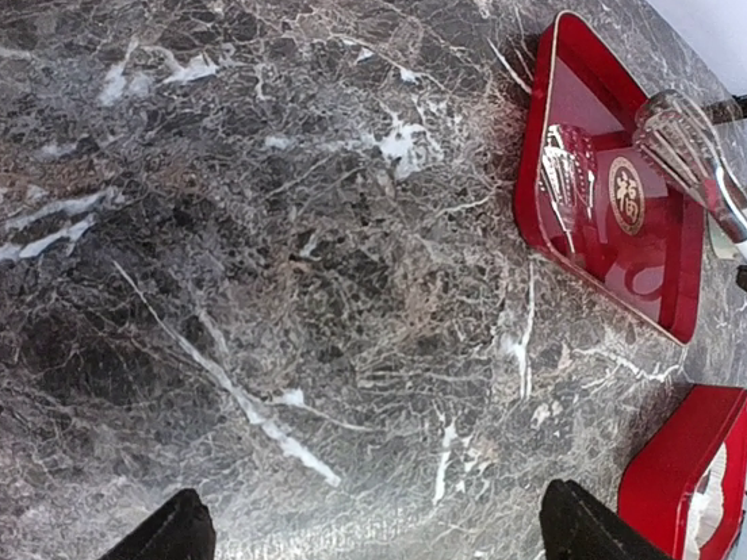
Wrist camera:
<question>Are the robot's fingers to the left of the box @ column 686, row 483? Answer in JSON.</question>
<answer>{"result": true}</answer>
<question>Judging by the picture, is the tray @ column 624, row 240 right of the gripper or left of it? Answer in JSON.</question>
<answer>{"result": "right"}</answer>
